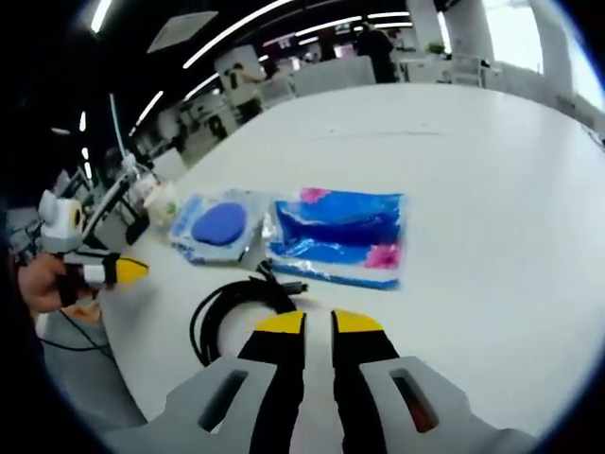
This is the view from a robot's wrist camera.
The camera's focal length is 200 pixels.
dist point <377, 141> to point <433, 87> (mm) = 565
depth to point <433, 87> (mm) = 534
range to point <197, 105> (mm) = 3343
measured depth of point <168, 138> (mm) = 3637
